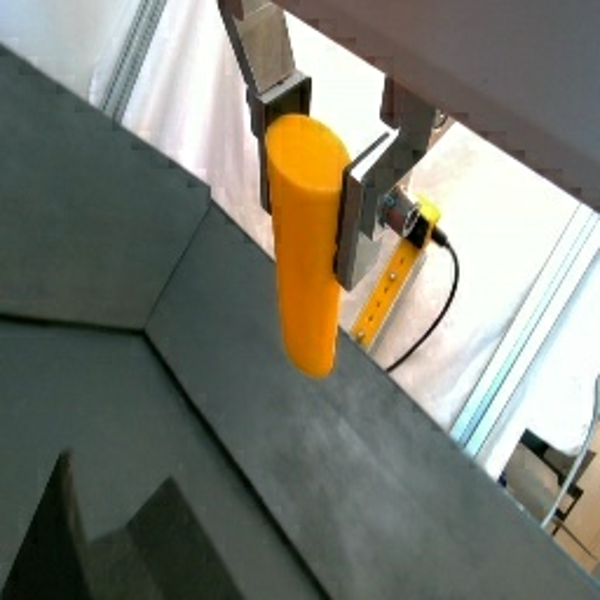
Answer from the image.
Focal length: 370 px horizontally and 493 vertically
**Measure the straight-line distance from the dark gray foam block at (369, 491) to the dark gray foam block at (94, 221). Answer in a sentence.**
The dark gray foam block at (369, 491) and the dark gray foam block at (94, 221) sit about 15.5 inches from each other.

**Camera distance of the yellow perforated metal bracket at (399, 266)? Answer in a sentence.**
The yellow perforated metal bracket at (399, 266) lies at roughly 21.3 inches from the camera.

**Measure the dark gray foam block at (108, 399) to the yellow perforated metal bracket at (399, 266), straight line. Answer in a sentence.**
The Euclidean distance from the dark gray foam block at (108, 399) to the yellow perforated metal bracket at (399, 266) measures 15.7 inches.

